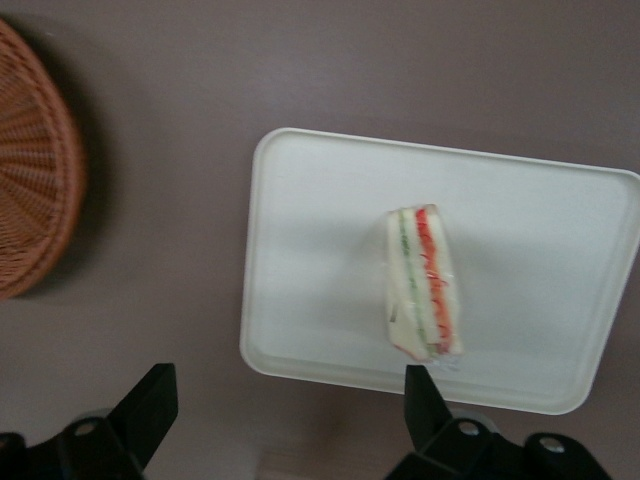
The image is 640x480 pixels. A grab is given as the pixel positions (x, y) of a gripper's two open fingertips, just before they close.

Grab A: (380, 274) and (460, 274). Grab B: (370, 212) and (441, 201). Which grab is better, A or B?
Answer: A

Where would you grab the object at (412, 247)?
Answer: [[380, 284], [462, 281]]

